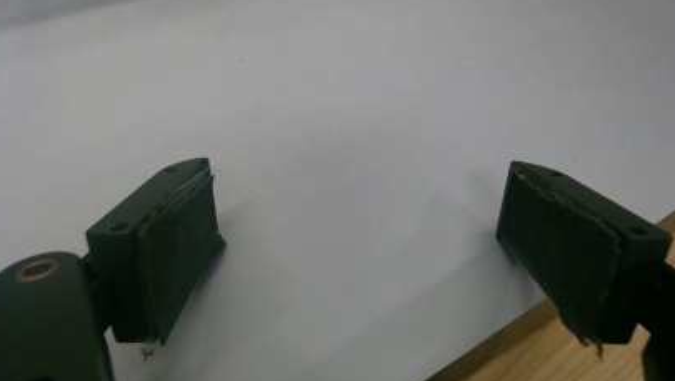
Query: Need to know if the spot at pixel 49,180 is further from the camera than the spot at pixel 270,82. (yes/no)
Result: No.
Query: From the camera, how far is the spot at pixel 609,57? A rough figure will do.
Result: 15 centimetres from the camera.
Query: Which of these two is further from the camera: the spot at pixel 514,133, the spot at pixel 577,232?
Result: My answer is the spot at pixel 514,133.
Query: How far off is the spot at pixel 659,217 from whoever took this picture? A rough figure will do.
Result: 11 centimetres from the camera.
